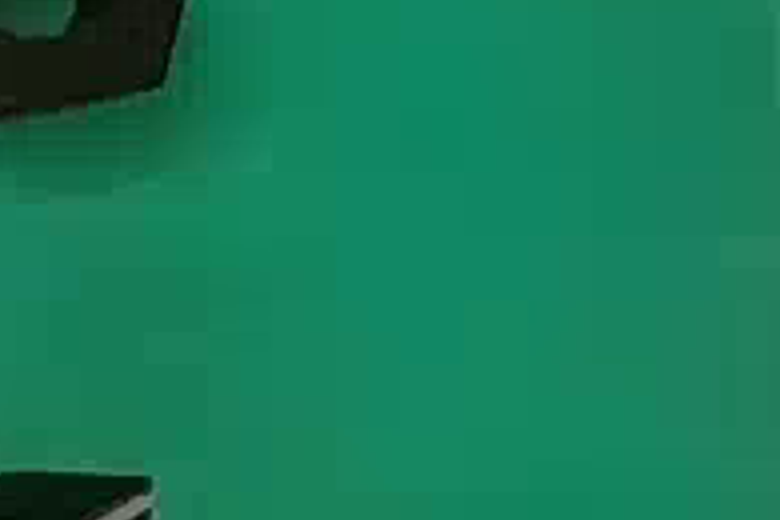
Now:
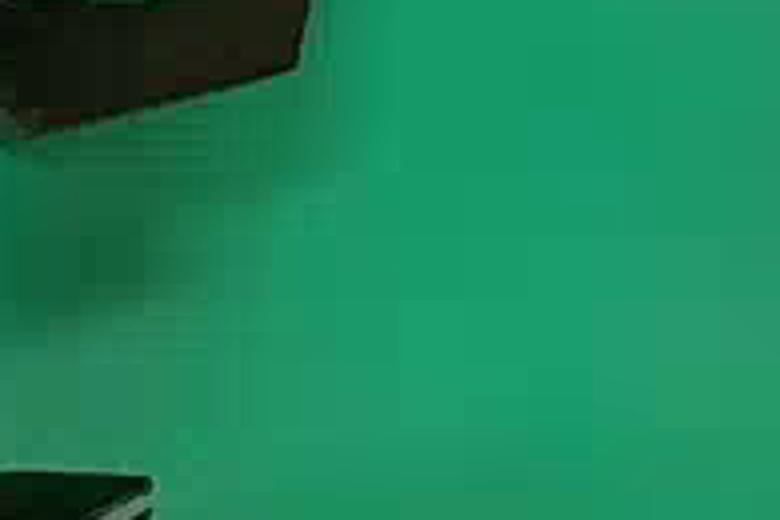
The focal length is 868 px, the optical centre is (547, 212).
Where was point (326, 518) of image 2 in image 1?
[197, 447]
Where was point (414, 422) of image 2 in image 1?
[273, 371]
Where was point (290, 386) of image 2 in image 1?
[168, 338]
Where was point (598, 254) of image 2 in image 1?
[433, 239]
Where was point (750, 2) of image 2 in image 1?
[569, 35]
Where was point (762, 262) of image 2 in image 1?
[580, 249]
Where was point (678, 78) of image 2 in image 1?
[504, 97]
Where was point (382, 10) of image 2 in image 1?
[249, 39]
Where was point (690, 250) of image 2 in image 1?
[515, 238]
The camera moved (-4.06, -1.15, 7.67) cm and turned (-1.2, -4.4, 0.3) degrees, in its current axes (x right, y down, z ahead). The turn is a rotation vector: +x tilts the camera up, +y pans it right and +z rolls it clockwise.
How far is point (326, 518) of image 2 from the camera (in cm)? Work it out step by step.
Match in image 1: (197, 447)
Lens distortion: small
With the camera's turn undone = (197, 447) rotated by (1.2, 4.4, -0.3) degrees = (275, 423)
Shift in y = 423 - 518 = -95 px
Pixels from centre = 423 - 212 = 211 px
Depth = (focal length · move down - pixels from centre · move ahead) / shift = (868 · (-1.15) - 211 · 7.67) / (-95) = (-998.2 - 1618.37) / (-95) = -2616.57 / (-95) = 27.5 cm
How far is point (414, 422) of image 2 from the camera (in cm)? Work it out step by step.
Match in image 1: (273, 371)
Lens distortion: small
With the camera's turn undone = (273, 371) rotated by (1.2, 4.4, -0.3) degrees = (346, 350)
Shift in y = 350 - 422 = -72 px
Pixels from centre = 350 - 212 = 138 px
Depth = (focal length · move down - pixels from centre · move ahead) / shift = (868 · (-1.15) - 138 · 7.67) / (-72) = (-998.2 - 1058.46) / (-72) = -2056.66 / (-72) = 28.6 cm
